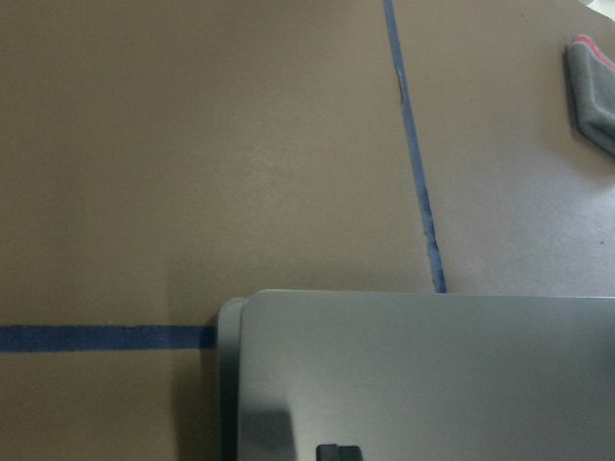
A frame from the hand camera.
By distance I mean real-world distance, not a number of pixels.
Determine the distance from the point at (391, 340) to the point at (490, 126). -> Around 21.3 cm.
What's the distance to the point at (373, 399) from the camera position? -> I'd estimate 19.5 cm.
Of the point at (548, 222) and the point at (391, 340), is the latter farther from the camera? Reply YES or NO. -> NO
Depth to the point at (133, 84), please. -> Close to 21.4 cm.
